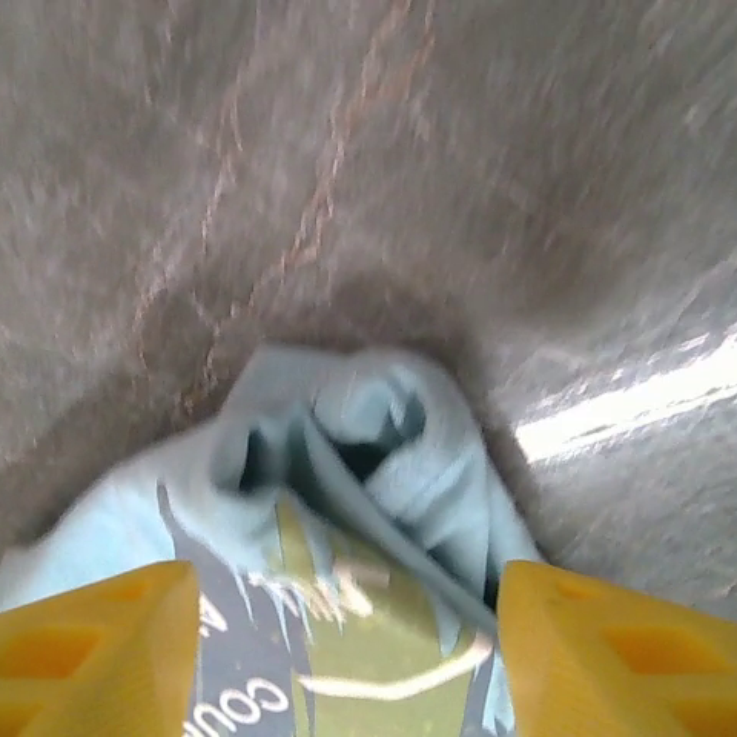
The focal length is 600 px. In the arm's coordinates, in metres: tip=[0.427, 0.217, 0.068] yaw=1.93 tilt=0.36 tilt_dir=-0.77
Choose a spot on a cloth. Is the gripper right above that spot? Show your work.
Cloth: at (346, 521)
Going straight down, the gripper lands at: (394, 473)
Gap right in the picture ≈ -0.007 m
Gap up in the picture ≈ -0.008 m
Picture right, in the arm's axes = (cos(yaw), sin(yaw)) = (cos(1.93), sin(1.93)) = (-0.352, 0.936)
Picture up, in the arm's axes = (-sin(yaw), cos(yaw)) = (-0.936, -0.352)
Move = gap right × picture right + gap up × picture up = -0.007 × (-0.352, 0.936) + (-0.008) × (-0.936, -0.352) = (0.010, -0.004) m
Target = tip + move = (0.427, 0.217) + (0.010, -0.004) = (0.437, 0.213) m
Length of the move = √(0.010² + (-0.004)²) = 0.011 m
Lined up (within 0.02 m)? 0.011 < 0.02, so yes
